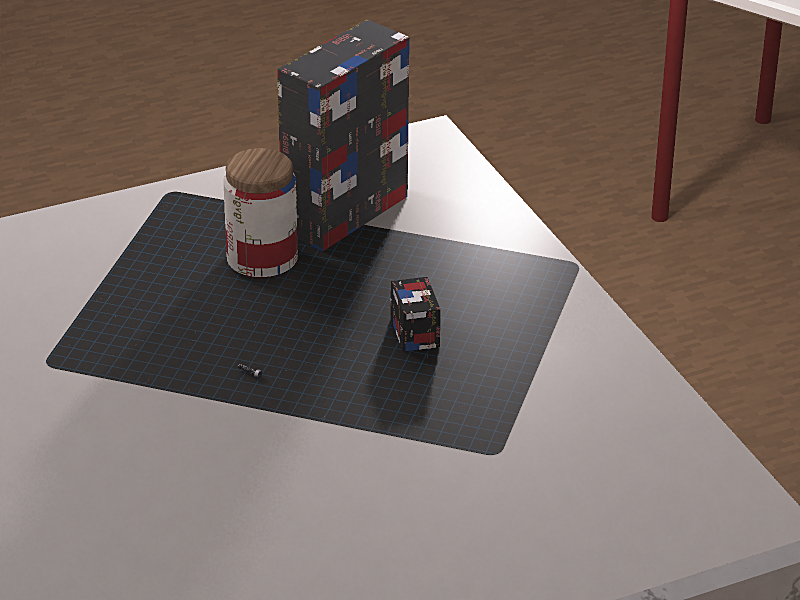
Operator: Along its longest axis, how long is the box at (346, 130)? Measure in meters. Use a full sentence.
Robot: In the real world, the longest dimension of the box at (346, 130) is about 0.23 m.
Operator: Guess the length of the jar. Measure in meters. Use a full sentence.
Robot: Based on the photo, the length of the jar is estimated at 0.14 m.
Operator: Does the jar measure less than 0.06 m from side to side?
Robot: nope
